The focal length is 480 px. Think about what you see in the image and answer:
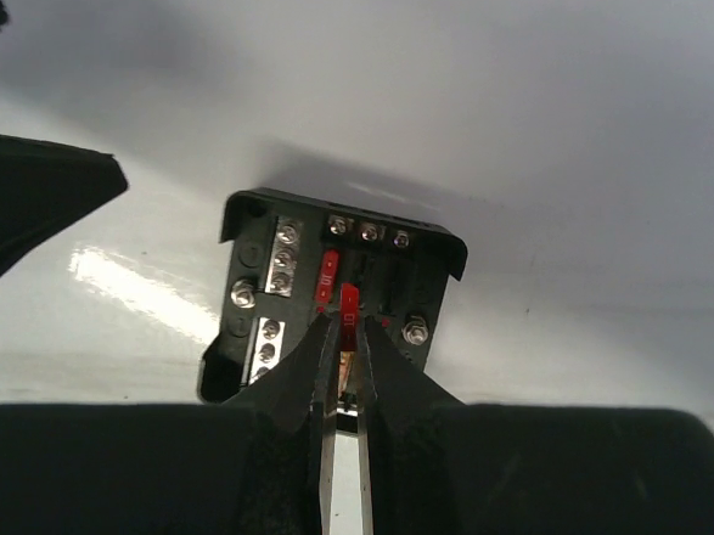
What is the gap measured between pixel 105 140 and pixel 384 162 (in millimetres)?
118

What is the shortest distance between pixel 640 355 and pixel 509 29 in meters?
0.15

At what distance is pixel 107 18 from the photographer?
0.19 metres

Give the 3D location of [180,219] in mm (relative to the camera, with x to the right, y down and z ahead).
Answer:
(-76, -21, 205)

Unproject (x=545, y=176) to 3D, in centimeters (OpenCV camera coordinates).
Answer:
(7.8, -3.7, 19.7)

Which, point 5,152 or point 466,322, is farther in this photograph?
point 466,322

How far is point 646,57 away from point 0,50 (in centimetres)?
26.0

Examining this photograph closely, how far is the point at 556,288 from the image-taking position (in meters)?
0.21

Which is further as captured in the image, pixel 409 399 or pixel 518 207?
pixel 518 207

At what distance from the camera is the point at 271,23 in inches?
7.39

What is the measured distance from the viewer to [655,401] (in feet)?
0.71

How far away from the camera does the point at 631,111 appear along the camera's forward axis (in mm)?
191

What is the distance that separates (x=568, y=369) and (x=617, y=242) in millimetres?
60

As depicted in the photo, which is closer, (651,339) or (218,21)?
(218,21)

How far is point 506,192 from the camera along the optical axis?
0.652ft

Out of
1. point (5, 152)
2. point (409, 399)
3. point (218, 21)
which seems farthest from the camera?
point (218, 21)

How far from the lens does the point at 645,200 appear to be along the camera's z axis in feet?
0.65

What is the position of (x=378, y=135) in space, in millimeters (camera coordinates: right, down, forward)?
(9, -54, 196)

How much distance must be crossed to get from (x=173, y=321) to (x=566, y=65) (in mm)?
198

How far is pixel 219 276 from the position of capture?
0.21 m

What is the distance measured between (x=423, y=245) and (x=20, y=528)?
162mm

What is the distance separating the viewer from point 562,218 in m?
0.20

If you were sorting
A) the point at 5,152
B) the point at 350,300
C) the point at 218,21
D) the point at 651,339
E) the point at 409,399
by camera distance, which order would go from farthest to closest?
the point at 651,339 > the point at 218,21 > the point at 350,300 > the point at 5,152 > the point at 409,399
